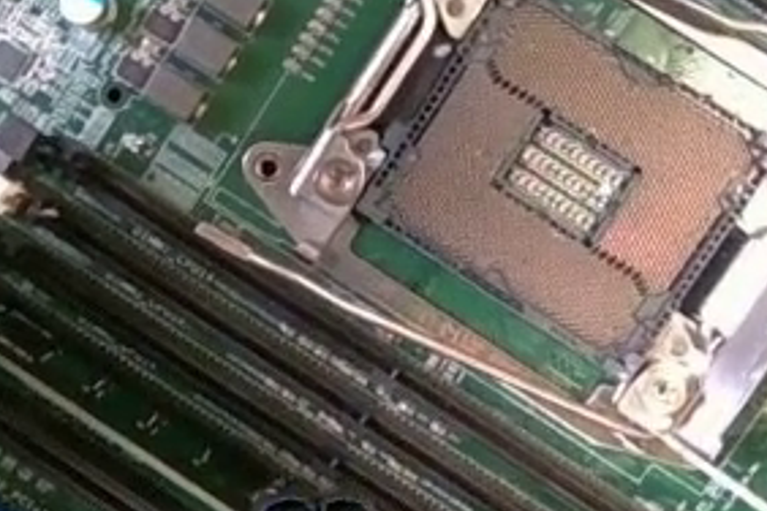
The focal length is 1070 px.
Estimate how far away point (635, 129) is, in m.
0.20
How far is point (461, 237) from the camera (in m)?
0.20
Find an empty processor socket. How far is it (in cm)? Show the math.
Position in the image: (564, 172)
Edges: (434, 90), (702, 267)
Size in pixels = sqrt((702 - 434)^2 + (267 - 90)^2) = 321 px
Actual size ≈ 5.9 cm
Distance from the camera = focal length * actual size / size in pixels = 1070 * 5.9 / 321 = 19.7 cm
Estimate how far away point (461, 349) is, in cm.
20.2
